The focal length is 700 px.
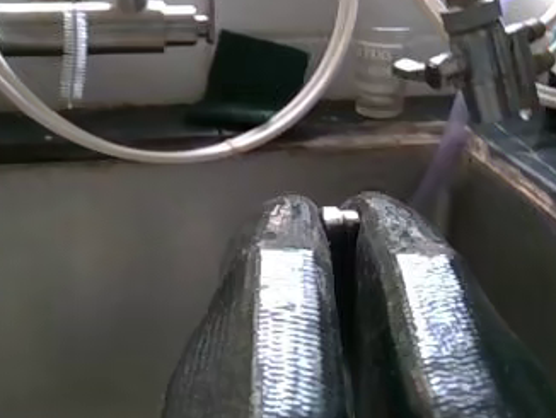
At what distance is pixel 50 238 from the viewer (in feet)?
1.39

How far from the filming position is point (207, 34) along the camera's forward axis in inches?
15.94

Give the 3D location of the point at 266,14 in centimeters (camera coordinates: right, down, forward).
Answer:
(-0.7, -13.0, 44.4)

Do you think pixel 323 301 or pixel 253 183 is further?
pixel 253 183

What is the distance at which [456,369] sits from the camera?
0.06m

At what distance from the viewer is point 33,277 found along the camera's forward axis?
0.43m

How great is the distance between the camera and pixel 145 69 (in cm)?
44.3

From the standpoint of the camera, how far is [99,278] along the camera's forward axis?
440mm

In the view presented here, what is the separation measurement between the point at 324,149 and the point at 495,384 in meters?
0.37

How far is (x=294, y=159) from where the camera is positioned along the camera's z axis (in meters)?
0.43

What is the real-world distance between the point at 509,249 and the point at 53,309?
0.934 feet

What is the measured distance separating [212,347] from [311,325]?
10 millimetres

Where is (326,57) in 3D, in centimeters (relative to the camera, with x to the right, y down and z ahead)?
(3.1, -9.8, 43.2)

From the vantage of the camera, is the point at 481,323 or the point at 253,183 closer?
the point at 481,323

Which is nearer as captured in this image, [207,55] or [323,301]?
[323,301]

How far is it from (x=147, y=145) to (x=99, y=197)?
0.146ft

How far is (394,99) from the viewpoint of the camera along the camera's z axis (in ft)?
1.49

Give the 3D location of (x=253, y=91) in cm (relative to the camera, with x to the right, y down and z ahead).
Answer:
(-1.7, -8.0, 45.3)

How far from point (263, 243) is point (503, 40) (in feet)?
0.81

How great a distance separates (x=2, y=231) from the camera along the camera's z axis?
1.364ft

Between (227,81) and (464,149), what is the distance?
0.16m
